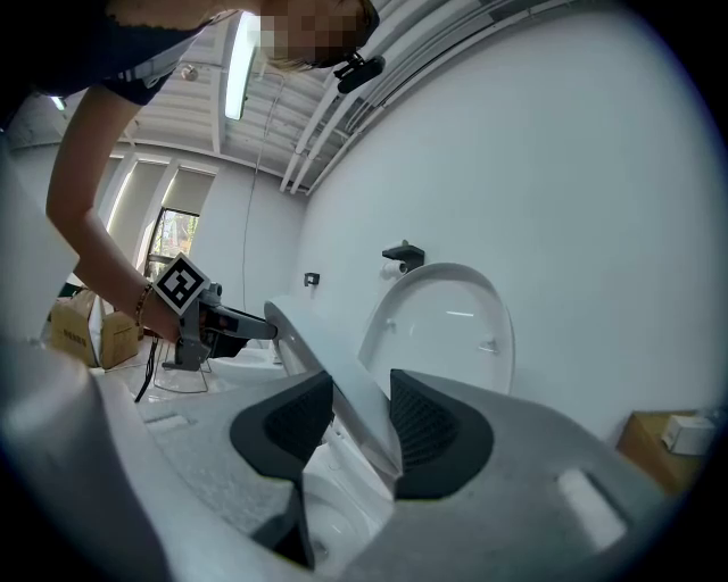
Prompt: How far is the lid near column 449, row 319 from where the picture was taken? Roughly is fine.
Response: about 36 centimetres

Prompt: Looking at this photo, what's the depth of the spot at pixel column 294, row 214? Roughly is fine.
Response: about 251 centimetres

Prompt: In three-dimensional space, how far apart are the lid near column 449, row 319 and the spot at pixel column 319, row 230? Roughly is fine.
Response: about 167 centimetres

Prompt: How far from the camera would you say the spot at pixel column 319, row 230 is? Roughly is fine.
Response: about 175 centimetres

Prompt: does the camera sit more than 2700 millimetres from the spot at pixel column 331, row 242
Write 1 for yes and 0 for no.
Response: 0

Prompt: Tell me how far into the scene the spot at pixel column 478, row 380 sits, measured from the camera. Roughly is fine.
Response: about 27 centimetres

